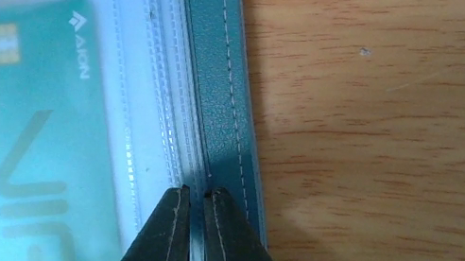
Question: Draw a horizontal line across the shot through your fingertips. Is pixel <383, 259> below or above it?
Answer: below

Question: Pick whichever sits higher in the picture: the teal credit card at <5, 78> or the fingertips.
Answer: the teal credit card at <5, 78>

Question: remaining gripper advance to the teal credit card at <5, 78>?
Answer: 2.1 centimeters

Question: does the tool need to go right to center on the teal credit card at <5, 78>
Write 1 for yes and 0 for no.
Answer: 0

